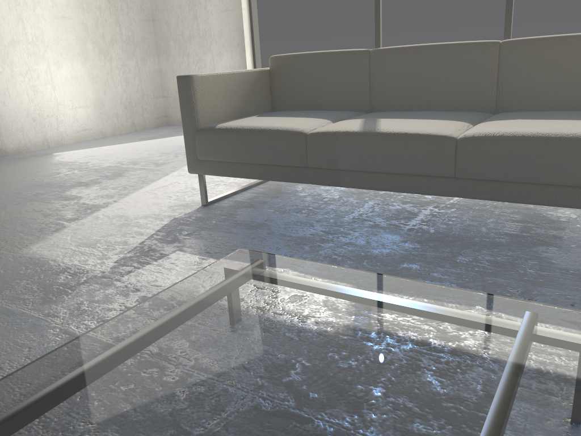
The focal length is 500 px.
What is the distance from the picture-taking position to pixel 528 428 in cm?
61

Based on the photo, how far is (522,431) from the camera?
607 mm

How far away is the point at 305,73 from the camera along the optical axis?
2.52m

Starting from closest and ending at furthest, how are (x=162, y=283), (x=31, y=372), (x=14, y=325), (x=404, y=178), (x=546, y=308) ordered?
(x=31, y=372)
(x=546, y=308)
(x=14, y=325)
(x=162, y=283)
(x=404, y=178)

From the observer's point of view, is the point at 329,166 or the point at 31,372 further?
the point at 329,166

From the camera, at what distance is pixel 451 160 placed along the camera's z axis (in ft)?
5.43

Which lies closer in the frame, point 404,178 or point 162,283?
point 162,283

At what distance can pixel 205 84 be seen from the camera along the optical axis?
2.24 m

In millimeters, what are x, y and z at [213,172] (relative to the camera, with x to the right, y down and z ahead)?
(-343, -202, 2248)

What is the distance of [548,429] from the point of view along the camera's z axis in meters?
0.61

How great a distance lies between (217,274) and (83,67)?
4.28 meters

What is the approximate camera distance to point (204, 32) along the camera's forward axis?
4.98 meters

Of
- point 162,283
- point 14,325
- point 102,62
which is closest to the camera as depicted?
point 14,325

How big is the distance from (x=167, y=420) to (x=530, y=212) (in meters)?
1.75

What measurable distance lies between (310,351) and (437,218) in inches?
52.0

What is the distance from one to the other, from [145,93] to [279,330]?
4.97m

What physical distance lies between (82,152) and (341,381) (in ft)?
12.8

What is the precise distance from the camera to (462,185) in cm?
167

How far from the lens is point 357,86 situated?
239cm

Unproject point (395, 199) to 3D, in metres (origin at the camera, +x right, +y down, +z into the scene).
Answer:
(0.47, -0.08, 2.27)

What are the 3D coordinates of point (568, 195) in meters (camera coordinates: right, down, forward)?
(0.83, -0.07, 1.51)

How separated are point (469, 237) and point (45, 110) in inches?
157

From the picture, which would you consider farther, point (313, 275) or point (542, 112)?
point (542, 112)
